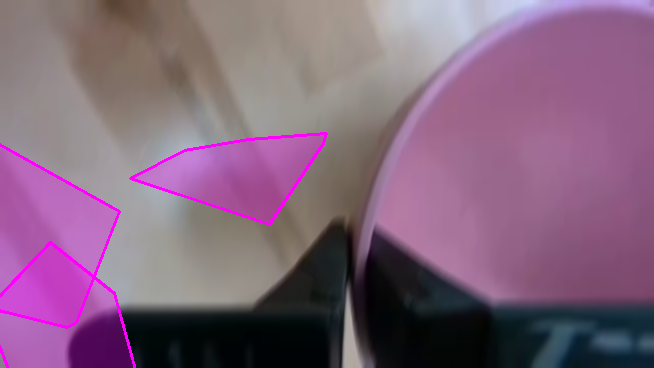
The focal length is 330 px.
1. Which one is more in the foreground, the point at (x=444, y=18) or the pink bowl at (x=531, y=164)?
The pink bowl at (x=531, y=164).
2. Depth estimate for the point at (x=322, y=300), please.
0.06 m.
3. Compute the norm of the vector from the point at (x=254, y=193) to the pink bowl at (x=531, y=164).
0.13 m.
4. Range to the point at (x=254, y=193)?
0.17 m.
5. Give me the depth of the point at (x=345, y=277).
0.07 m.
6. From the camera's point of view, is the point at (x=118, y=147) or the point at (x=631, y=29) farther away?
The point at (x=118, y=147).
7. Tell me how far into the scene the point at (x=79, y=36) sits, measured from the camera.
0.15 m.
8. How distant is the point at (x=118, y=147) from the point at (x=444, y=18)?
0.18 m.
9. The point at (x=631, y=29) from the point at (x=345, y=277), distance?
0.12 m.
